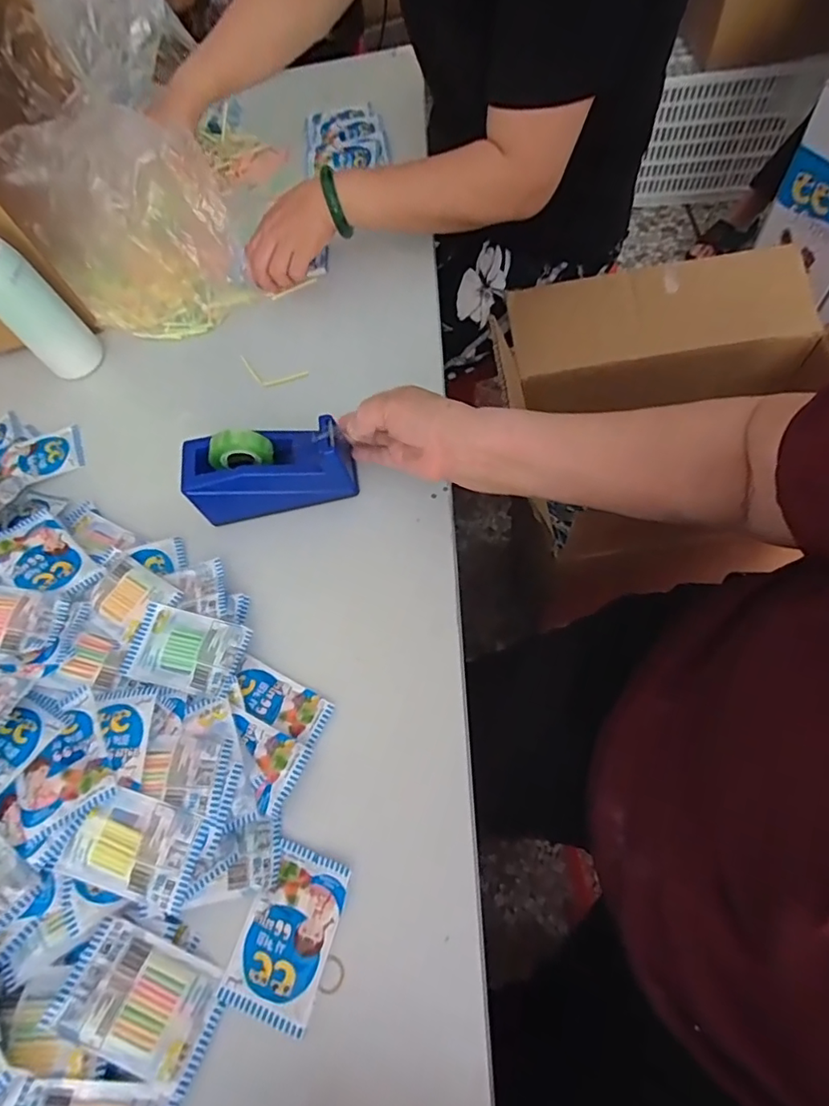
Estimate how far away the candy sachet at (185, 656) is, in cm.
46.1
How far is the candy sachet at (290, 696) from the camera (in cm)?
44.6
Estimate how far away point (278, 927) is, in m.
0.37
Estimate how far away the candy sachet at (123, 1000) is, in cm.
36.0
